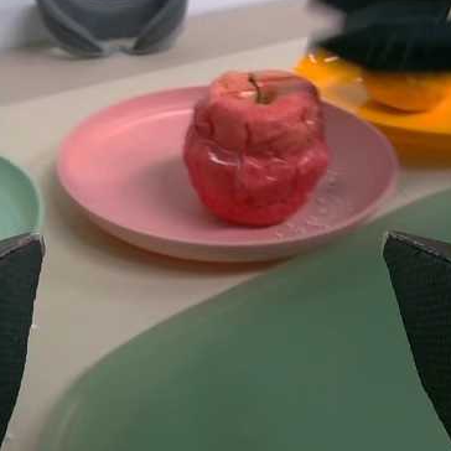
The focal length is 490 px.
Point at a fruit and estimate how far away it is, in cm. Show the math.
Position in the image: (255, 155)
Edge pixels: (256, 72), (256, 224)
Span in the image = 224 - 72 = 152 px
True span ≈ 7.7 cm
Depth = focal length * true span / span in the image = 490 * 7.7 / 152 = 24.8 cm
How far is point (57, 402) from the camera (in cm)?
16.7
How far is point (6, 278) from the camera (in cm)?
8.0
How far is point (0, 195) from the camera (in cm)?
27.6
